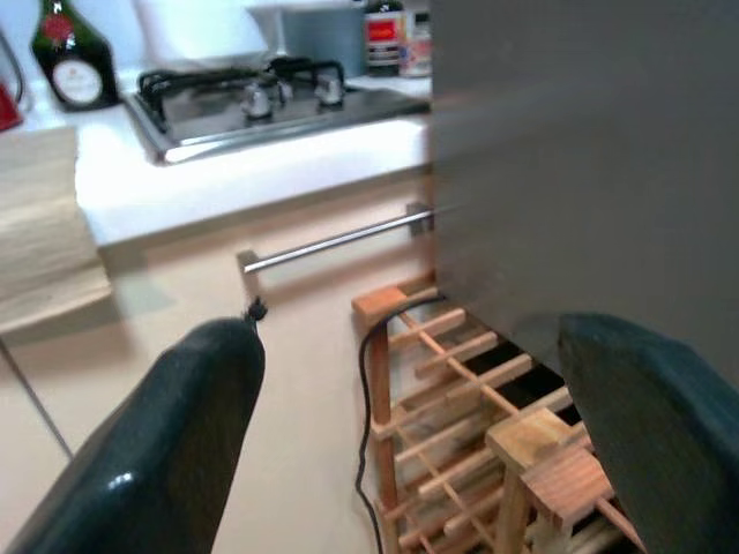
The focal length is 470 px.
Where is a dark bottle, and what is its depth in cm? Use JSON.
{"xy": [71, 51], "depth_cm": 63.1}
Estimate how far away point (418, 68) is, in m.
0.740
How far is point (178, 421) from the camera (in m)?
0.063
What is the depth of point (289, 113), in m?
0.455
